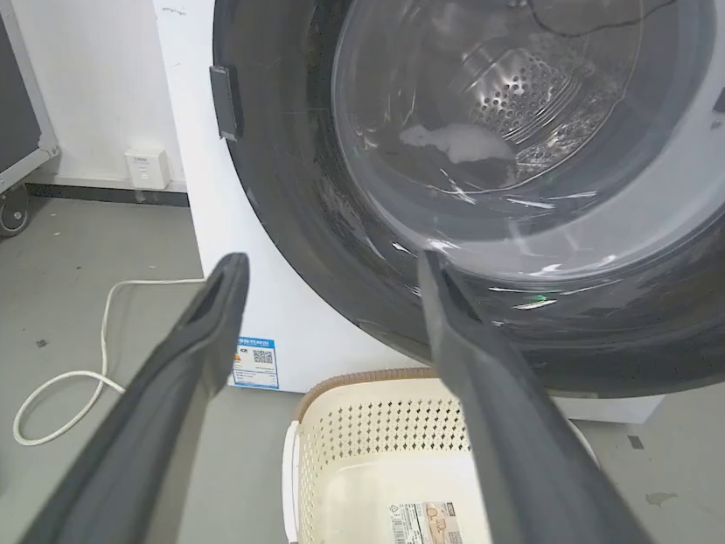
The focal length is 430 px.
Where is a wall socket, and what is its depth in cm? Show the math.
Location: (149, 163)
Endpoints: (146, 147), (149, 189)
Apparent size = √((149 − 146)² + (189 − 147)²) = 42 px
True size ≈ 11.1 cm
Distance from the camera = focal length × true size ÷ apparent size = 430 × 11.1 ÷ 42 = 113.6 cm
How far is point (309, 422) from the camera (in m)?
0.49
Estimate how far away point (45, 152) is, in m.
1.04
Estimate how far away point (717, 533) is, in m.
0.50
